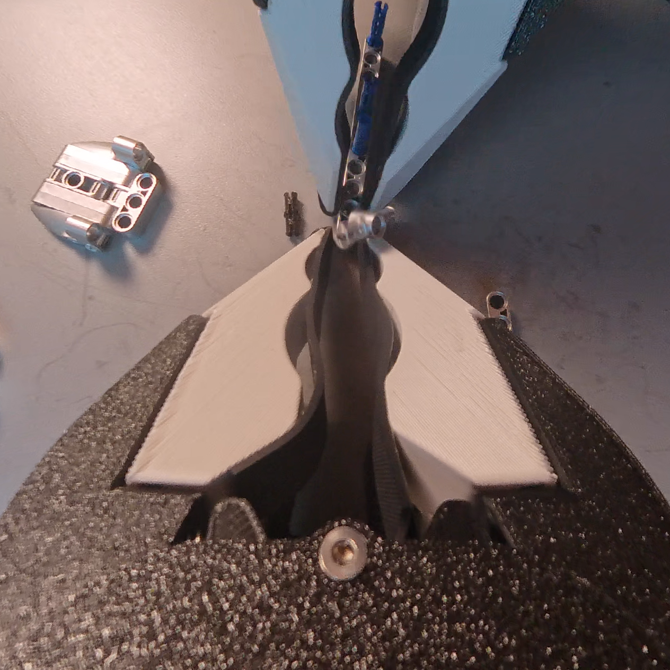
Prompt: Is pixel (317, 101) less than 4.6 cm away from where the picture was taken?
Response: nope

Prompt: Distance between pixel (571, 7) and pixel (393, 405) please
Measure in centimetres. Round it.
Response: around 20 cm

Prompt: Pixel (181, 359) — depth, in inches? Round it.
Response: around 3 in

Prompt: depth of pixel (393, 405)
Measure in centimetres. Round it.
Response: around 8 cm

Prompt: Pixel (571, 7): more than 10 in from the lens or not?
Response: nope

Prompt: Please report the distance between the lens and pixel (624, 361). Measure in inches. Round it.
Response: around 6 in

